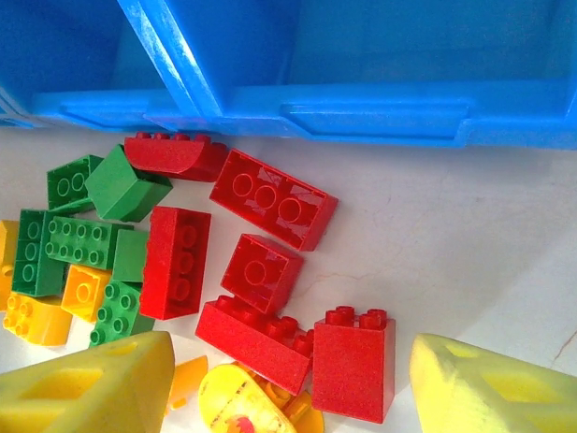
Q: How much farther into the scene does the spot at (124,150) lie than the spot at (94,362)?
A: 156 millimetres.
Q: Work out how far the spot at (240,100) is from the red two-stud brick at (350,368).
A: 127 millimetres.
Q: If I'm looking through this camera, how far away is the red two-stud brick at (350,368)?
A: 157 millimetres.
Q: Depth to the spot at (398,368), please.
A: 179 millimetres.
